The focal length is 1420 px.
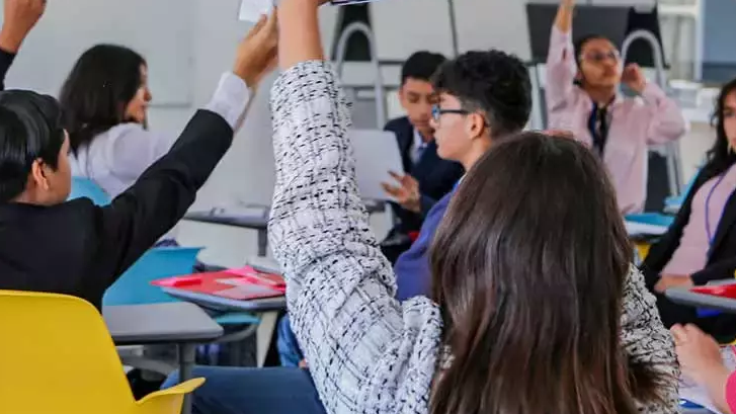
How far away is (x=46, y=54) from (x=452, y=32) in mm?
2449

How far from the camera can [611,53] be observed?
6.44m

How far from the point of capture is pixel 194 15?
6898 millimetres

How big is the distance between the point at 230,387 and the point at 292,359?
4.28 feet

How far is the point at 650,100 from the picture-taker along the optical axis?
259 inches

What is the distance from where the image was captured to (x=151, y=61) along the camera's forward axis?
22.1 ft

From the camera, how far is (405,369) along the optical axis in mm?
1588

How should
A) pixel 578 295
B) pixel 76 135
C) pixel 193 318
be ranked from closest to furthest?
pixel 578 295, pixel 193 318, pixel 76 135

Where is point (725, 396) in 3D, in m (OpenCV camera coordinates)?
(0.61, 0.32, 2.43)

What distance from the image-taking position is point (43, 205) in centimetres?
288

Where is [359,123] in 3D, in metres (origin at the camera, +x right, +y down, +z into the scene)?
(-0.04, -0.45, 7.71)

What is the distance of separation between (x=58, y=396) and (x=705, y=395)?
3.96 feet

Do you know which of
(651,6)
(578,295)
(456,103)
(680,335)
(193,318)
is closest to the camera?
(578,295)

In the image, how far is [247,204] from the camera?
7.01m

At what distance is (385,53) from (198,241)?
1.43m

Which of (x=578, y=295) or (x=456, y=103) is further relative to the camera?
(x=456, y=103)

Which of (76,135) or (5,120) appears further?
(76,135)

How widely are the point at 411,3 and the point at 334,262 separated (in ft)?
20.5

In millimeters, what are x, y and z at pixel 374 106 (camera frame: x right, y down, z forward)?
(33, -541, 7628)

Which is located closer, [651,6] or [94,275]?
[94,275]

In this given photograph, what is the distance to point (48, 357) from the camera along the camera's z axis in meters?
2.66

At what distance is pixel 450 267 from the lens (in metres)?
1.56

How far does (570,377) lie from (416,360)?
169 mm
